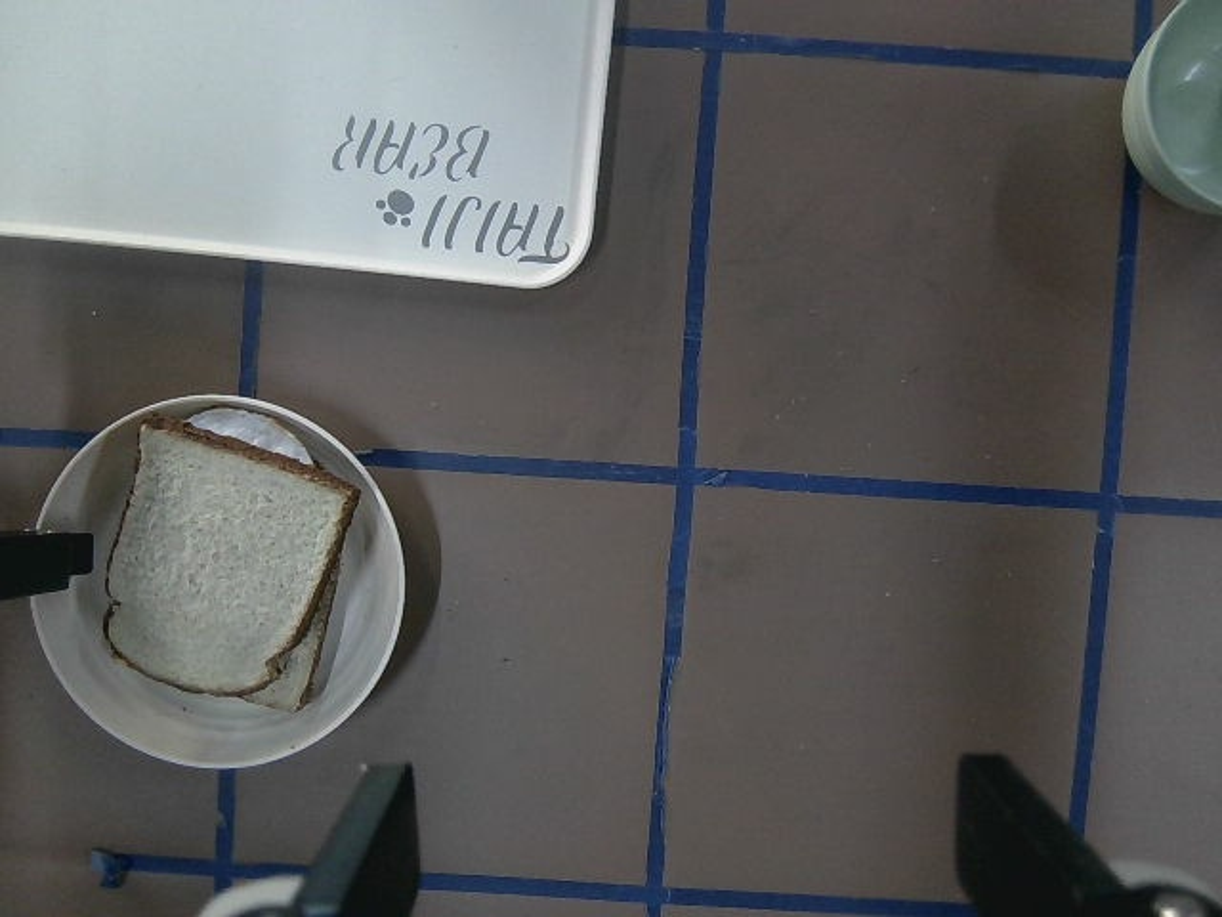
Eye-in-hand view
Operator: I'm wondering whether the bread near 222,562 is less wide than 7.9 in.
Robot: Yes.
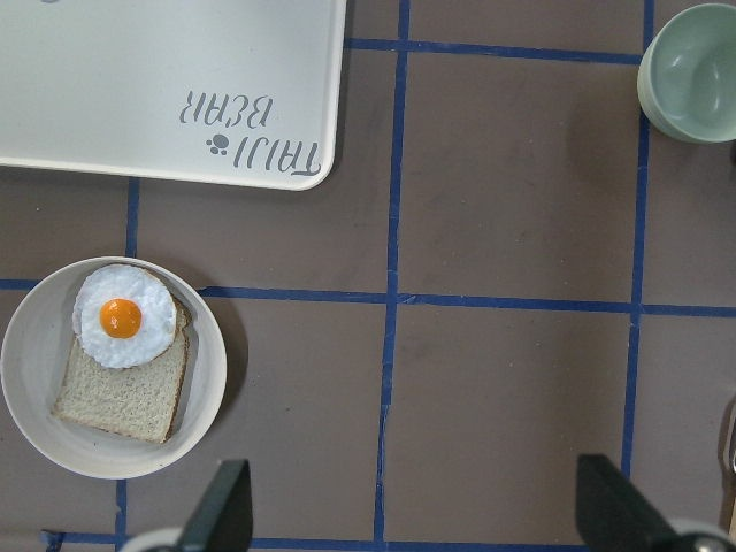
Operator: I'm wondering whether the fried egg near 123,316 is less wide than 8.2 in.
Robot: Yes.
